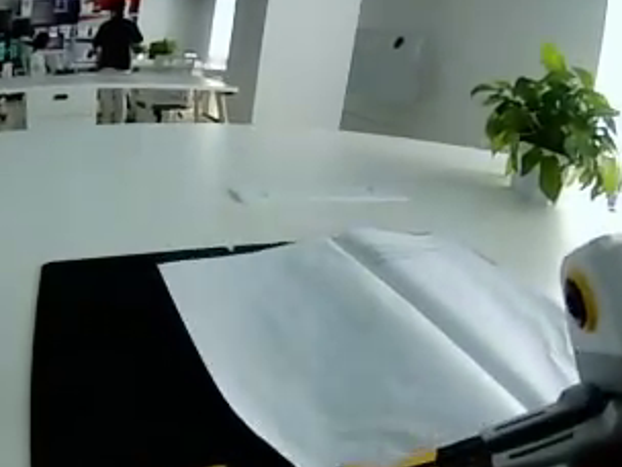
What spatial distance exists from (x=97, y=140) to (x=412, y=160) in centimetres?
73.6

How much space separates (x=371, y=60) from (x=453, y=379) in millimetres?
3677

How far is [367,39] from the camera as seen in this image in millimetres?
3566

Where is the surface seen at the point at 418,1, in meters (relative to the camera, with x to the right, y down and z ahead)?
(0.937, -2.001, 3.242)

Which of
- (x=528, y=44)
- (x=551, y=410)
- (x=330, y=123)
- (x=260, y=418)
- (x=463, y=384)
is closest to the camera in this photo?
(x=551, y=410)

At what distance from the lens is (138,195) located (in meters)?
0.535

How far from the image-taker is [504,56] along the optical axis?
263.3 centimetres

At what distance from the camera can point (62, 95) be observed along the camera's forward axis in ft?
6.322

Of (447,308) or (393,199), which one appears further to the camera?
(393,199)

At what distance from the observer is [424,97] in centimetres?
327.6

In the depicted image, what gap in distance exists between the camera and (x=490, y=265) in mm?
488

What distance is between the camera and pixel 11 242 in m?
0.369

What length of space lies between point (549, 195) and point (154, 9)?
6.952 meters

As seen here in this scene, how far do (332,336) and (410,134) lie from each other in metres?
3.346

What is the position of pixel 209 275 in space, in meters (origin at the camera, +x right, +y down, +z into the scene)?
(-0.089, 0.036, 0.370)

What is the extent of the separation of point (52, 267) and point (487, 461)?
0.369 metres

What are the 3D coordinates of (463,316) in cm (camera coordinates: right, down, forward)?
(13.3, 7.0, 35.4)

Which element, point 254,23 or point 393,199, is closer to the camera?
point 393,199

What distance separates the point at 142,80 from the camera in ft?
7.679

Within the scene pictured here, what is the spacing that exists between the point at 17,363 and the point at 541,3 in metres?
3.211

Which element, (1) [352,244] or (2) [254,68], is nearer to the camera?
(1) [352,244]

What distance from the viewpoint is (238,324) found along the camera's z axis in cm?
31.0

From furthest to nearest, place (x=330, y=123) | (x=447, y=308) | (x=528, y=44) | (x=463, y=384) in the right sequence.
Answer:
(x=330, y=123), (x=528, y=44), (x=447, y=308), (x=463, y=384)
